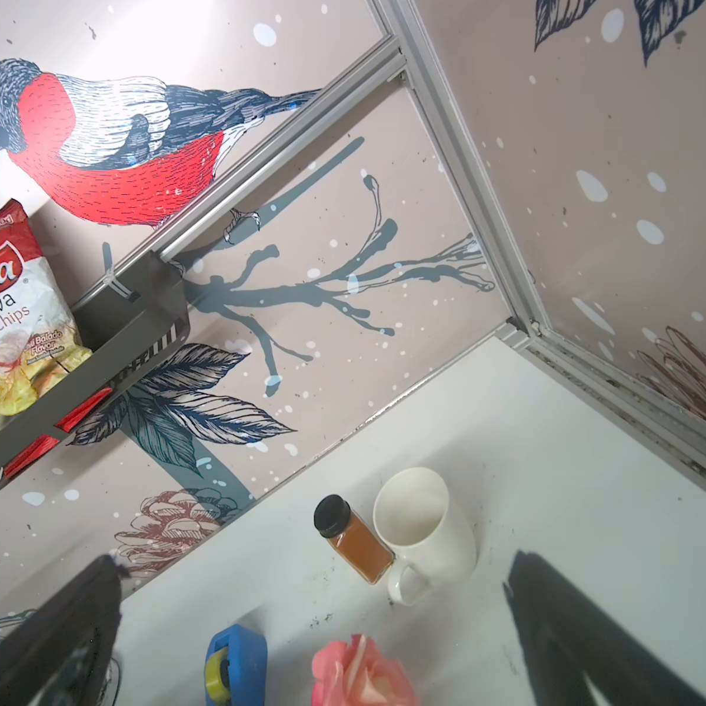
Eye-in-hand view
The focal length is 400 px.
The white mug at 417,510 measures 8.5 cm across.
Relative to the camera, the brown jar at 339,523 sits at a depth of 43.1 cm.
